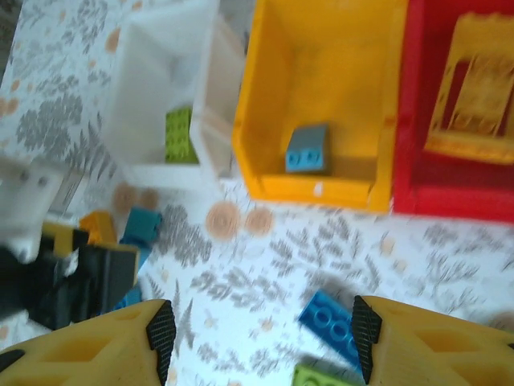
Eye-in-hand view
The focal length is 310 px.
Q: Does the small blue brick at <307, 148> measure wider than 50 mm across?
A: No
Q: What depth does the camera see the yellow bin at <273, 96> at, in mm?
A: Approximately 292 mm
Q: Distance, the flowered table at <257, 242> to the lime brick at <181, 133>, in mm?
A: Approximately 146 mm
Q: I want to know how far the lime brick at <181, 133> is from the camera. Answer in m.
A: Approximately 0.344 m
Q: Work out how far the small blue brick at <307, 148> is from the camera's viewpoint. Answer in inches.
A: Approximately 10.4 in
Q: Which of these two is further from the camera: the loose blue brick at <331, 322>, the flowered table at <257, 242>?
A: The flowered table
